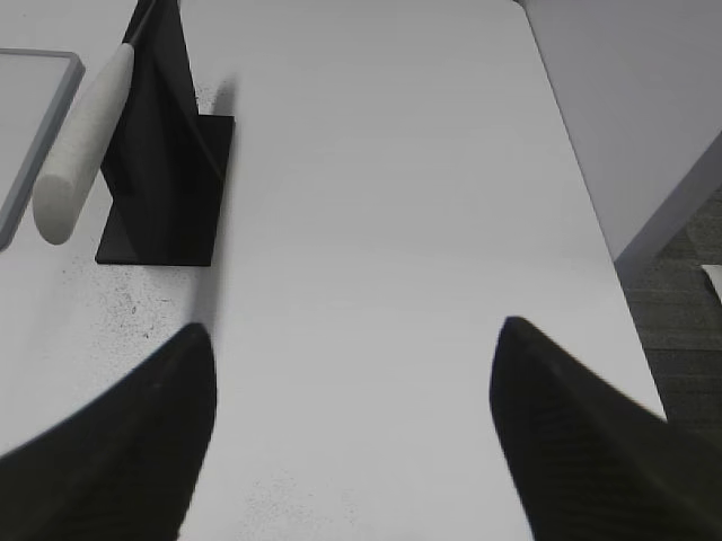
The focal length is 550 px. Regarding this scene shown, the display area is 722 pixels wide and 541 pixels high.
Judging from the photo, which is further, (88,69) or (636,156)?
(88,69)

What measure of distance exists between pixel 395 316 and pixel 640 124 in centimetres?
22.7

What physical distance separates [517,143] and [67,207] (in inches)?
14.84

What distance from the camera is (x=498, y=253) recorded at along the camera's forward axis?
16.82 inches

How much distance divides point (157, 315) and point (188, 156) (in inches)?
4.83

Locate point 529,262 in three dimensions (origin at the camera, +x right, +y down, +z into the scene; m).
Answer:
(0.127, 0.009, 0.425)

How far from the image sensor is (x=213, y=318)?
37.5 centimetres

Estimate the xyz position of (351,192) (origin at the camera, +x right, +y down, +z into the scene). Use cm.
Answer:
(-1.0, -4.7, 45.1)

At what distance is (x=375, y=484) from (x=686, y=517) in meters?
0.283

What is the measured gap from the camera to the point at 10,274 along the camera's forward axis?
38.3 centimetres

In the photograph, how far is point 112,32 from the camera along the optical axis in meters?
0.547

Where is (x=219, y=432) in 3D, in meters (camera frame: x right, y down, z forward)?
(-0.086, 0.109, 0.332)

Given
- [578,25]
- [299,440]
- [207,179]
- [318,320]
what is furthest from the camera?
[578,25]

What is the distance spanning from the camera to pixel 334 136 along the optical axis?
48.7cm

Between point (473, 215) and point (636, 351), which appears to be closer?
point (636, 351)

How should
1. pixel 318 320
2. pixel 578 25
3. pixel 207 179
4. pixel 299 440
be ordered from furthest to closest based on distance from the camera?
1. pixel 578 25
2. pixel 207 179
3. pixel 318 320
4. pixel 299 440

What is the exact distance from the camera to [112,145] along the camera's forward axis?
0.305 meters

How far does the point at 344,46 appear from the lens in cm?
56.4

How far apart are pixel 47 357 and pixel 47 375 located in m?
0.013

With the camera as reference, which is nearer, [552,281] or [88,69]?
[552,281]

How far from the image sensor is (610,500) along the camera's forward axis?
2.99 inches

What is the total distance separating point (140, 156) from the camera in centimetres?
33.0

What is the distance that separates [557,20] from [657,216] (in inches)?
9.86
